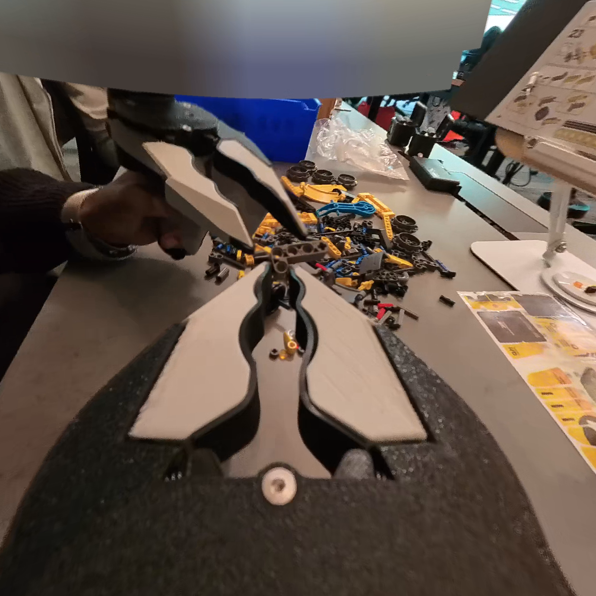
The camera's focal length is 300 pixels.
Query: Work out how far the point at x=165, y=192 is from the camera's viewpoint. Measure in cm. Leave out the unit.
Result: 17.3
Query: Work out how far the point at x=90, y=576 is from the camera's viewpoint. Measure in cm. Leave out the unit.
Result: 4.1
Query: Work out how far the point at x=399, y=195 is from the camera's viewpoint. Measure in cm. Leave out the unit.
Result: 53.8
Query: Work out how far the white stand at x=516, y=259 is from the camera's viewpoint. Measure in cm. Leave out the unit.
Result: 42.3
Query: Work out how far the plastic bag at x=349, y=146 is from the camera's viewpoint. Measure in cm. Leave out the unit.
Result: 55.6
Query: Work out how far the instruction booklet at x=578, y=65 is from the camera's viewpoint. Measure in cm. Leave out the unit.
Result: 31.1
